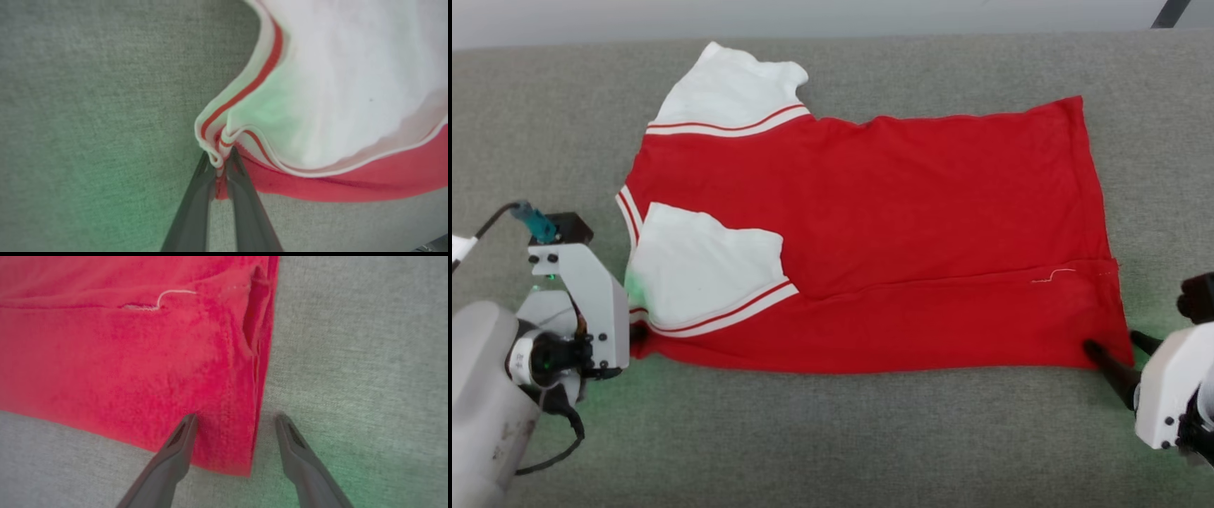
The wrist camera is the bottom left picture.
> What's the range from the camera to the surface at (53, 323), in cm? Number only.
13.6
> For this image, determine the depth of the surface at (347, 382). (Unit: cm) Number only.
9.3
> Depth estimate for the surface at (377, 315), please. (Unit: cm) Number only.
9.6
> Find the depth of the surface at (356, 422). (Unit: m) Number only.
0.090
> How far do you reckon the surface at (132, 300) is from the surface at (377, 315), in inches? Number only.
5.1
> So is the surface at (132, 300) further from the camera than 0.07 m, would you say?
yep
